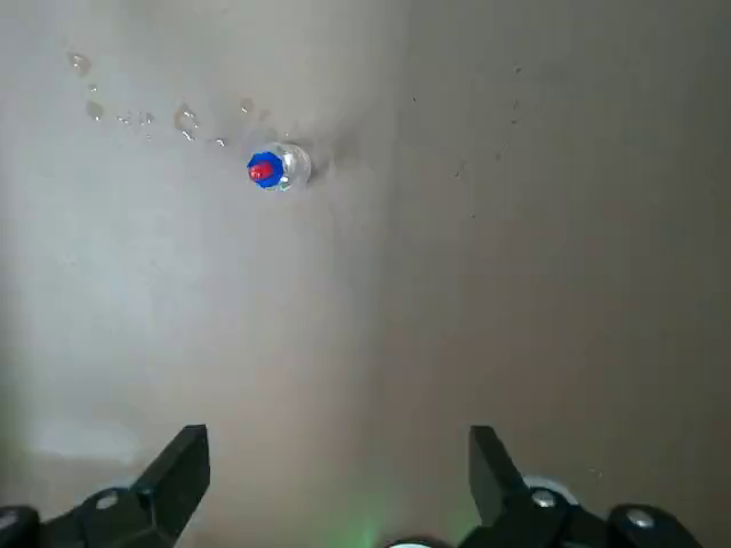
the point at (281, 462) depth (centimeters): 65.8
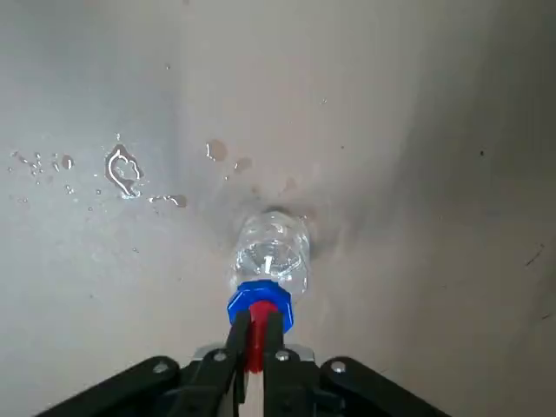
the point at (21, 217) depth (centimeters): 29.1
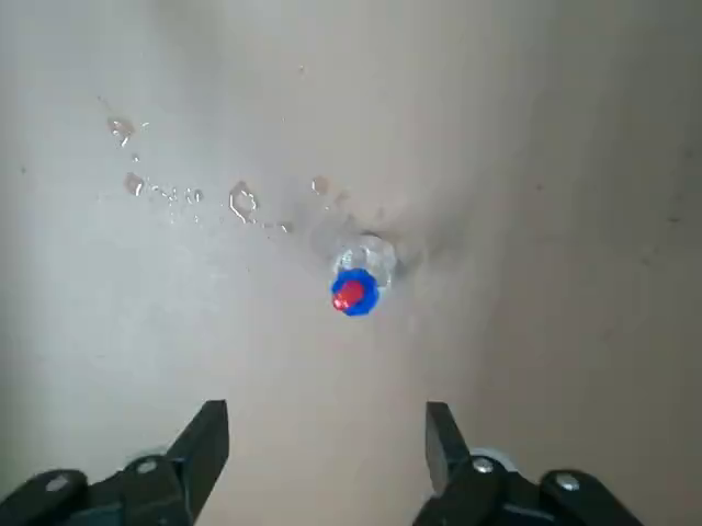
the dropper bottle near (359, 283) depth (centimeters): 31.2
